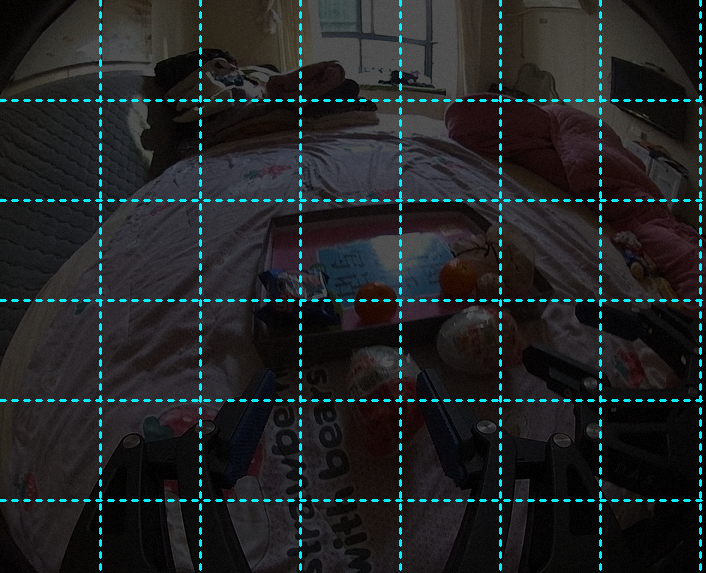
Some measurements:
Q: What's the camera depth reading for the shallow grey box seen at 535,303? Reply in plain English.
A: Its depth is about 23.4 cm.
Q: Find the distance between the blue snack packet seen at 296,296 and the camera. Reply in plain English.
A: About 21.4 cm from the camera.
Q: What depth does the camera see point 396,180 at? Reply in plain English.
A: Its depth is about 52.1 cm.
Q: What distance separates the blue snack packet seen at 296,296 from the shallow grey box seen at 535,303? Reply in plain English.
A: It's about 23.5 cm.
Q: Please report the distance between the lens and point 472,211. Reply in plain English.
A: It's roughly 37.3 cm from the lens.
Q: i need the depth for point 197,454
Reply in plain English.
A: Close to 6.0 cm.
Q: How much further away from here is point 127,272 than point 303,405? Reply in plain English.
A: 12.9 cm, approximately.
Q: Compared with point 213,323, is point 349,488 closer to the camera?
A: Yes.
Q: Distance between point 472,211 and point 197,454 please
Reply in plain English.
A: Looks like 43.2 cm.
